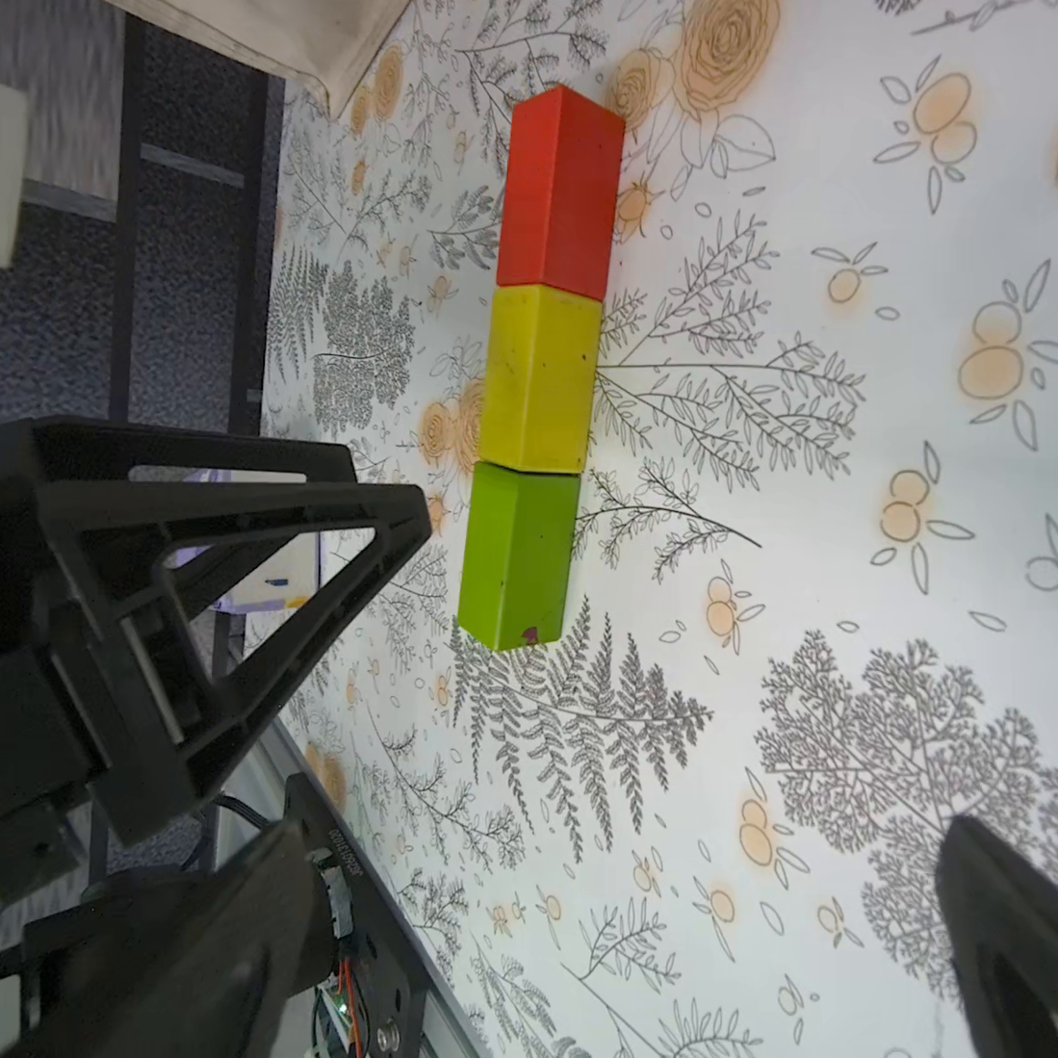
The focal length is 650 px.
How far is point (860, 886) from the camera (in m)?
0.164
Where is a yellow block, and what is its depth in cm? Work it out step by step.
Pixel: (543, 322)
Opposite edges: (487, 374), (593, 384)
Span in the image = sqrt((593 - 487)**2 + (384 - 374)**2) = 106 px
Actual span ~ 3.9 cm
Depth = focal length * actual span / span in the image = 650 * 3.9 / 106 = 23.9 cm
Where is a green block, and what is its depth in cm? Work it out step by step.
Pixel: (524, 506)
Opposite edges: (504, 650), (528, 473)
Span in the image = sqrt((528 - 504)**2 + (650 - 473)**2) = 179 px
Actual span ~ 6.1 cm
Depth = focal length * actual span / span in the image = 650 * 6.1 / 179 = 22.2 cm
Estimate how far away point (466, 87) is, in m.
0.311
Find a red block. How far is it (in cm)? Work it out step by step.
Pixel: (562, 137)
Opposite edges: (505, 184), (615, 197)
Span in the image = sqrt((615 - 505)**2 + (197 - 184)**2) = 111 px
Actual span ~ 3.9 cm
Depth = focal length * actual span / span in the image = 650 * 3.9 / 111 = 22.8 cm
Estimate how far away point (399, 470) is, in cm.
35.9
